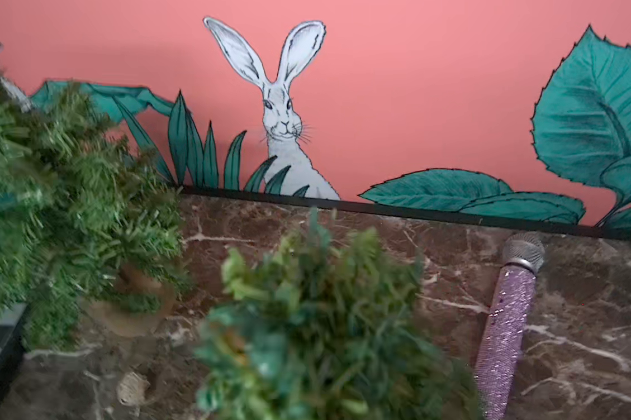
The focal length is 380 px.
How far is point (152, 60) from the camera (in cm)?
57.0
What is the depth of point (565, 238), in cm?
54.4
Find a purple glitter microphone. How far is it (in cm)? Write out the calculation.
Position in the image: (523, 250)
Endpoints: (484, 417), (528, 233)
Apparent span = sqrt((528 - 484)^2 + (417 - 233)^2) = 189 px
Real span ≈ 22.7 cm
Distance from the camera = focal length * real span / apparent span = 380 * 22.7 / 189 = 45.6 cm
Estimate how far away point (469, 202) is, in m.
0.61
